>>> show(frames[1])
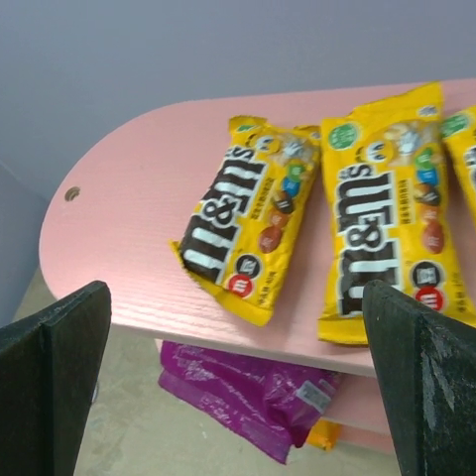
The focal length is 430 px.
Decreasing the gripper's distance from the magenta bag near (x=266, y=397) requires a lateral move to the right.
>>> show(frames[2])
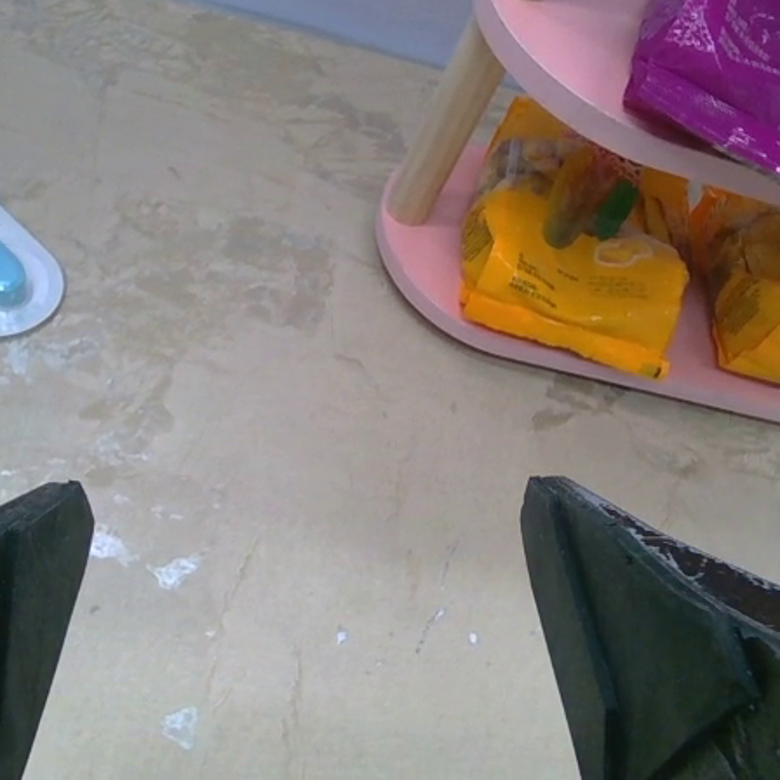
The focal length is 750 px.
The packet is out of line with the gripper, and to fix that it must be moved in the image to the left.
